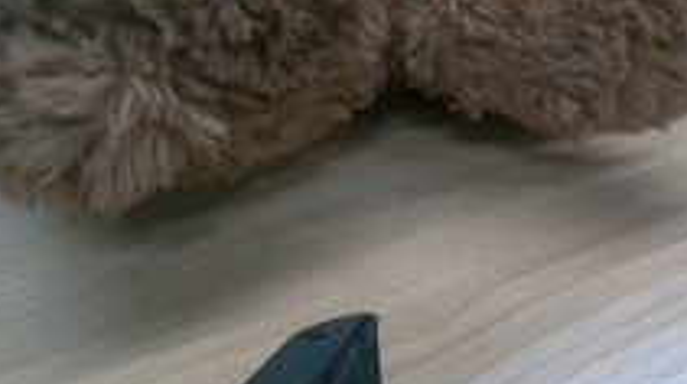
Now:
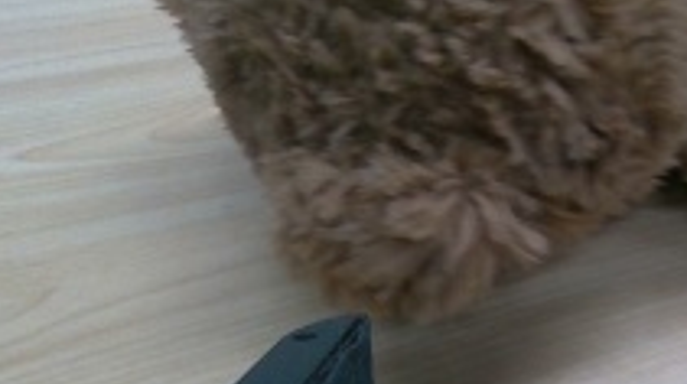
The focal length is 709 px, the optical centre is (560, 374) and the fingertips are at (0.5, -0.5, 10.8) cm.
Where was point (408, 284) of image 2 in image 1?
[77, 169]
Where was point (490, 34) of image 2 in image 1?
out of view
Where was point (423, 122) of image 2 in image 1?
[67, 7]
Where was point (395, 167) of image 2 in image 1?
[33, 47]
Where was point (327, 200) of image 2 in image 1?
out of view
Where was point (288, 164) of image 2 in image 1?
out of view
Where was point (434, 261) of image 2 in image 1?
[98, 143]
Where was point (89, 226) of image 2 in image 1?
out of view
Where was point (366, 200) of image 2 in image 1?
[11, 82]
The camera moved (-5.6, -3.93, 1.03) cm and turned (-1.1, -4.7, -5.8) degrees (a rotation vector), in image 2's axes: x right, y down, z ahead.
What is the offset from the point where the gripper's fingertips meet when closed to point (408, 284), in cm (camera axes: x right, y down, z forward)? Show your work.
Match in image 1: (77, 169)
Lens distortion: small
Corrected for the turn = (77, 169) rotated by (1.1, 4.7, 5.8) degrees = (177, 122)
Shift in x = 177 - 408 = -231 px
Pixels from centre = 177 - 560 = -383 px
Depth = (focal length * move right - pixels from centre * move ahead) / shift = (709 * (-5.6) - (-383) * 1.03) / (-231) = (-3970.4 - (-394.49)) / (-231) = -3575.91 / (-231) = 15.5 cm
Right of the camera = (x - centre x) * depth / focal length = (408 - 560) * 15.5 / 709 = -3.3 cm
Down from the camera = (y - centre y) * depth / focal length = (284 - 374) * 15.5 / 709 = -2.0 cm
From the fingertips = (right, down, depth) - fingertips = (-3.3, -2.0, 15.5) - (0.5, -0.5, 10.8) = (-3.8, -1.5, 4.7) cm
Would the fingertips close on that exact spot? no
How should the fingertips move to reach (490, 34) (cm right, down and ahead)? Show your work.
Match in image 1: out of view, so can't triangulate
Depth by eye ~ 14.4 cm
Right of the camera = (x - centre x) * depth / focal length = (490 - 560) * 14.4 / 709 = -1.4 cm
Down from the camera = (y - centre y) * depth / focal length = (34 - 374) * 14.4 / 709 = -6.9 cm
From the fingertips = (right, down, depth) - fingertips = (-1.4, -6.9, 14.4) - (0.5, -0.5, 10.8) = (-1.9, -6.4, 3.6) cm
Would the fingertips close on that exact spot? no
